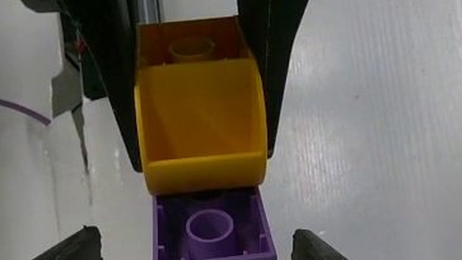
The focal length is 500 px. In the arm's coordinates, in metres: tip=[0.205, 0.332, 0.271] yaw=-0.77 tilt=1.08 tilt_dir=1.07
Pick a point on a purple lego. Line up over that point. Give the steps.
Purple lego: at (211, 236)
Going straight down, the gripper lands at: (194, 239)
Offset right in the image ≈ 0.009 m
Offset up in the image ≈ 0.001 m
Image right, in the arm's axes = (cos(yaw), sin(yaw)) = (cos(-0.77), sin(-0.77)) = (0.718, -0.696)
Image up, in the arm's axes = (-sin(yaw), cos(yaw)) = (0.696, 0.718)
Move = offset right * image right + offset up * image up = 0.009 * (0.718, -0.696) + 0.001 * (0.696, 0.718) = (0.007, -0.006) m
New position = tip + move = (0.205, 0.332) + (0.007, -0.006) = (0.212, 0.326) m
Length of the move = sqrt(0.007^2 + (-0.006)^2) = 0.009 m
Lined up before the move (within 0.02 m)? 0.009 < 0.02, so yes
